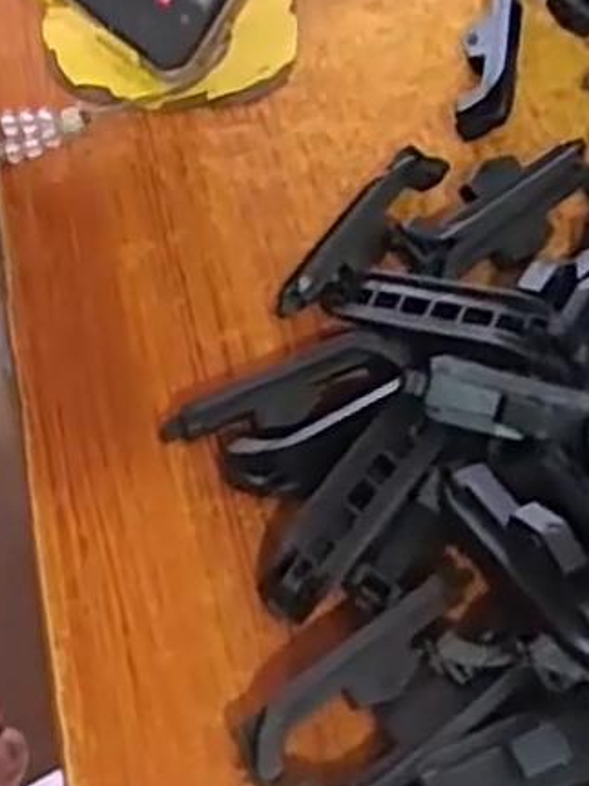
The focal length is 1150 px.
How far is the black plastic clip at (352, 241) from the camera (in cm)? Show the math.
Endpoints: (429, 154), (289, 316)
Real span ≈ 6.7 cm
Span in the image = √((429 − 289)² + (316 − 154)²) = 214 px
Depth = focal length × real span / span in the image = 1150 × 6.7 / 214 = 36.0 cm
